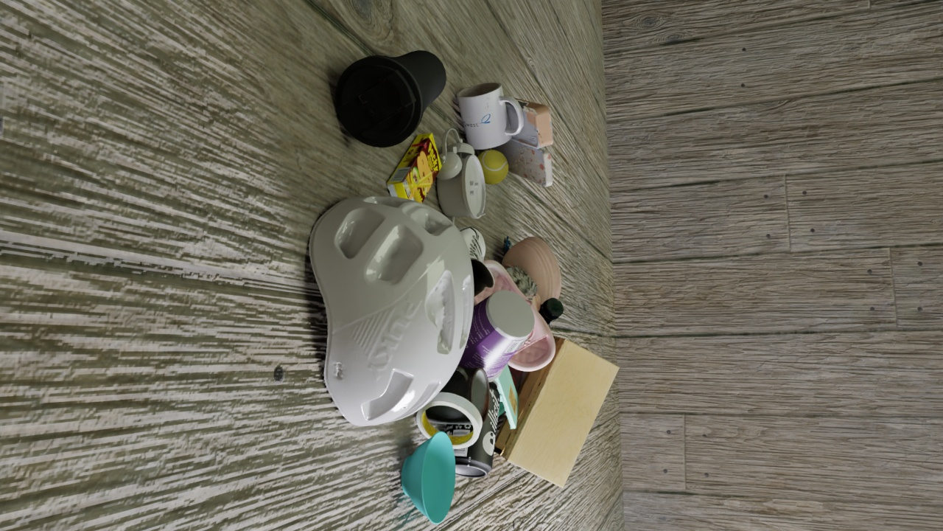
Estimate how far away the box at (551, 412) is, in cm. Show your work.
Endpoints: (583, 347), (524, 470)
Physical size ≈ 25.9 cm
Apparent size = √((583 - 524)² + (470 - 347)²) = 136 px
Focal length ≈ 680 px
Depth = focal length · physical size / apparent size = 680 · 25.9 / 136 = 129.5 cm
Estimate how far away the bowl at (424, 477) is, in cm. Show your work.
Endpoints: (436, 432), (436, 524)
Physical size ≈ 12.7 cm
Apparent size = 524 - 432 = 92 px
Depth = focal length · physical size / apparent size = 680 · 12.7 / 92 = 93.9 cm
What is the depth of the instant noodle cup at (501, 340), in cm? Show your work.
Endpoints: (521, 296), (486, 376)
Physical size ≈ 13.6 cm
Apparent size = √((521 - 486)² + (376 - 296)²) = 87 px
Depth = focal length · physical size / apparent size = 680 · 13.6 / 87 = 106.3 cm
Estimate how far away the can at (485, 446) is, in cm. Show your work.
Endpoints: (488, 382), (473, 478)
Physical size ≈ 15.3 cm
Apparent size = √((488 - 473)² + (478 - 382)²) = 97 px
Depth = focal length · physical size / apparent size = 680 · 15.3 / 97 = 107.3 cm
